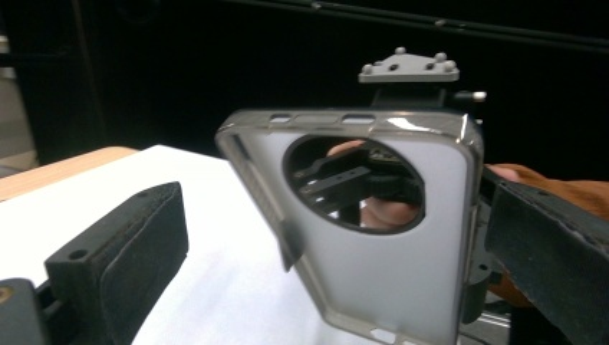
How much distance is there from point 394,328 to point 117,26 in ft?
5.023

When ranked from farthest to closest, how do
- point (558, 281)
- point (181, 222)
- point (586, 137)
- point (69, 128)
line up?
point (69, 128) → point (586, 137) → point (181, 222) → point (558, 281)

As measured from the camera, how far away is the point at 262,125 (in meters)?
0.092

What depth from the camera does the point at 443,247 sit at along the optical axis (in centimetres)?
10.3

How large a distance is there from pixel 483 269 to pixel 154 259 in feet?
0.376

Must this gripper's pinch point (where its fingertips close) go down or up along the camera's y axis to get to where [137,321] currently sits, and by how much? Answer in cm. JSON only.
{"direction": "down", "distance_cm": 2.5}

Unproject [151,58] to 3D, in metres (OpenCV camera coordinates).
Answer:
(-0.657, -0.489, 1.327)

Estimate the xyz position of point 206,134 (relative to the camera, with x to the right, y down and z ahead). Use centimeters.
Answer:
(-44.2, -17.0, 139.3)

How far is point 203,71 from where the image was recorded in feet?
4.246

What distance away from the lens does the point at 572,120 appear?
107.0cm

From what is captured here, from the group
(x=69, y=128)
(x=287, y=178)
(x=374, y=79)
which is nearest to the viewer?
(x=287, y=178)

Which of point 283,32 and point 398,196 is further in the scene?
point 283,32

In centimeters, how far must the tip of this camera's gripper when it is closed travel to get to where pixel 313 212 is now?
1.6

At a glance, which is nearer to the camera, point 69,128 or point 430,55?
point 430,55

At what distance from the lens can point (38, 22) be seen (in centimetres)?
105.7

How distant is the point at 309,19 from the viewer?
1.131 metres

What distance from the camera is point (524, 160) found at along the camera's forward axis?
3.752 ft

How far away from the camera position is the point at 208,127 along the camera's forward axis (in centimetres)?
137.7

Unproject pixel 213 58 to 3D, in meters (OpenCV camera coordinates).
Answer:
(-0.373, -0.465, 1.265)

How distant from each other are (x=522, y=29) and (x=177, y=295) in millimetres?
1247

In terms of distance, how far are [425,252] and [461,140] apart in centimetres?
5.7

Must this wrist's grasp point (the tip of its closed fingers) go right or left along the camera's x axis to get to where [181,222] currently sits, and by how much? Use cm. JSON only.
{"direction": "left", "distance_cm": 4.4}

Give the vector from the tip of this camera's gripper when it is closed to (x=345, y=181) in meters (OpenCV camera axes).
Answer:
(0.015, -0.002, 0.077)

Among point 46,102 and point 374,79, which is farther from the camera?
point 46,102

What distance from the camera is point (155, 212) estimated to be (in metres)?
0.075

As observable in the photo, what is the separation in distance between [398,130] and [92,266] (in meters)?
0.067

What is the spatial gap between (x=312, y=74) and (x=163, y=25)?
0.652 m
